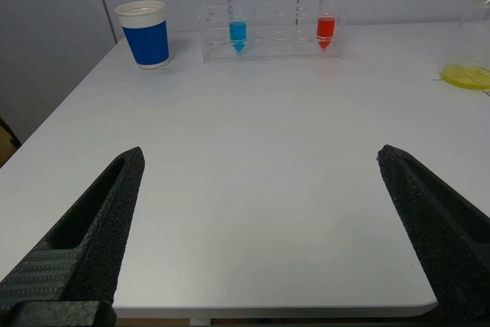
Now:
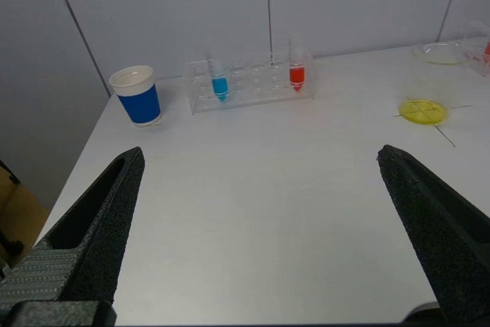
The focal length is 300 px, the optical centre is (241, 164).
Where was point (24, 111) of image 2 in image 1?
[25, 56]
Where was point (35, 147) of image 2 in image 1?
[34, 99]
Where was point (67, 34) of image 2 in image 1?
out of view
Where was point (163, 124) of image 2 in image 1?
[170, 69]
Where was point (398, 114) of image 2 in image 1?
[439, 78]
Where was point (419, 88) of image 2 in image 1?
[464, 56]
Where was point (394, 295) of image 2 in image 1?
hidden
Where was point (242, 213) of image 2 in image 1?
[250, 157]
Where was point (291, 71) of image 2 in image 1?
[320, 21]
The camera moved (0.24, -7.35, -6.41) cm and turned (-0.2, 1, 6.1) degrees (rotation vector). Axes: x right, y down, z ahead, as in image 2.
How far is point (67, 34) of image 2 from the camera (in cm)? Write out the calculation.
In image 1: out of view, so can't triangulate
Depth by eye ~ 64.9 cm
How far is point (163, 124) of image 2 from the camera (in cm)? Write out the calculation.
In image 1: (170, 69)
Lens distortion: small
Corrected for the turn = (170, 69) rotated by (0.2, -1, -6.1) degrees = (155, 76)
Shift in y = 76 - 124 = -48 px
Pixels from centre = 76 - 164 = -88 px
Depth = (focal length * move down - pixels from centre * move ahead) / shift = (300 * (-7.35) - (-88) * (-6.41)) / (-48) = (-2205 - 564.08) / (-48) = -2769.08 / (-48) = 57.7 cm
